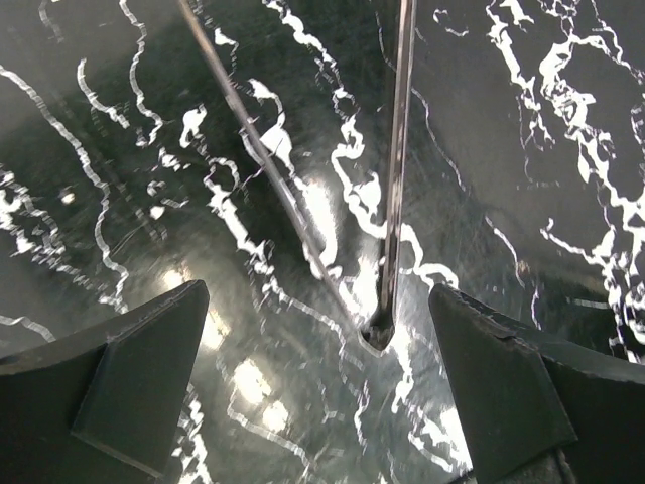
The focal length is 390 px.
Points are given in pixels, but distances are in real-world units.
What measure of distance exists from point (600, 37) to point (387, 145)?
14.5 centimetres

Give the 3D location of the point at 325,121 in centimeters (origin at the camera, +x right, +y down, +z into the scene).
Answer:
(0.1, -7.2, 22.6)

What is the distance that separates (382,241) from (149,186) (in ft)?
0.457

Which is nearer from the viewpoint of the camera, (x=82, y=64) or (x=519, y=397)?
(x=519, y=397)

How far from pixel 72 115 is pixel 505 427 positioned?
9.66 inches

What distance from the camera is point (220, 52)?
0.706 ft

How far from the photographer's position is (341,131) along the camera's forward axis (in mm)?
228

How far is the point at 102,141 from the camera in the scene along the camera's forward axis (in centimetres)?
21.6

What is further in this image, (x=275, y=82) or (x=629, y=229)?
(x=629, y=229)

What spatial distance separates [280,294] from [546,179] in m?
0.181

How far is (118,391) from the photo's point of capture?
87 millimetres

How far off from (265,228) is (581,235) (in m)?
0.202

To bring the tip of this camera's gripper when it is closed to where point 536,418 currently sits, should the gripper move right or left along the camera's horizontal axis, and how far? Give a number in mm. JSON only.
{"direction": "right", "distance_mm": 45}

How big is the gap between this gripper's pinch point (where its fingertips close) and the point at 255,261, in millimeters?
94

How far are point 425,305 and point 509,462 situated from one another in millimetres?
162

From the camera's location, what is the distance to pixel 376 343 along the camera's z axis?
0.819 ft

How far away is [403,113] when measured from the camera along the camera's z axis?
23.0 cm

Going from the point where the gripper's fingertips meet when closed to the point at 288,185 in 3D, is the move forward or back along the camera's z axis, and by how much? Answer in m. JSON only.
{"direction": "forward", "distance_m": 0.080}

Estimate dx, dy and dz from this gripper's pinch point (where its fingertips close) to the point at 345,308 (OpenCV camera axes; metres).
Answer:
(0.015, 0.019, 0.095)

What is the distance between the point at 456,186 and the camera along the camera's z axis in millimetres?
240

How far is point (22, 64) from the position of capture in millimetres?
207

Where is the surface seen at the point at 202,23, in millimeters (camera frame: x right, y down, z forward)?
(-66, -121, 212)

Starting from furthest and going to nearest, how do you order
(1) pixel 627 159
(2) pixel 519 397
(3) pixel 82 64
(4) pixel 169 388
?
1. (1) pixel 627 159
2. (3) pixel 82 64
3. (4) pixel 169 388
4. (2) pixel 519 397

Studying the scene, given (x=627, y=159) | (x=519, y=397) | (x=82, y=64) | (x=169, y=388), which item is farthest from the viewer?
(x=627, y=159)

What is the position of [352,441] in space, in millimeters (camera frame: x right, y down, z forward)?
(19, 129, 259)

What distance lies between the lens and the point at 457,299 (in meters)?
0.127
